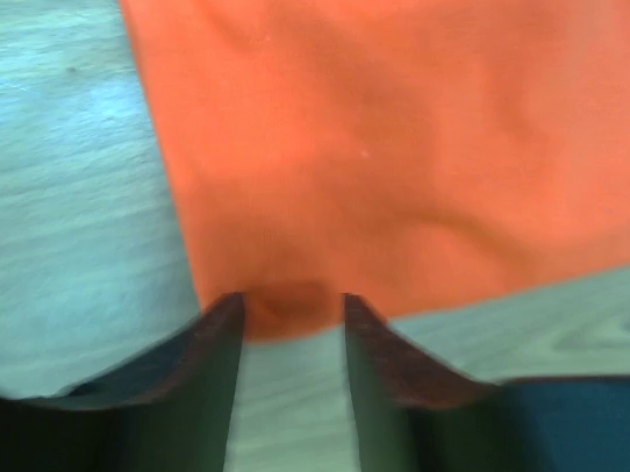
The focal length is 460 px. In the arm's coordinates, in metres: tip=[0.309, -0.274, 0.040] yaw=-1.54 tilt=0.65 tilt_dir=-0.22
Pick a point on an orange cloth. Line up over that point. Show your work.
Orange cloth: at (413, 138)
Going straight down, the gripper lands at: (284, 280)
Offset right in the image ≈ 0.048 m
Offset up in the image ≈ 0.052 m
Image right, in the arm's axes = (cos(yaw), sin(yaw)) = (cos(-1.54), sin(-1.54)) = (0.031, -1.000)
Image up, in the arm's axes = (-sin(yaw), cos(yaw)) = (1.000, 0.031)
Move = offset right × image right + offset up × image up = 0.048 × (0.031, -1.000) + 0.052 × (1.000, 0.031) = (0.053, -0.046) m
Target = tip + move = (0.309, -0.274) + (0.053, -0.046) = (0.362, -0.320) m
Length of the move = √(0.053² + (-0.046)²) = 0.070 m
Lined up before the move (within 0.02 m)? 0.070 ≥ 0.02, so no
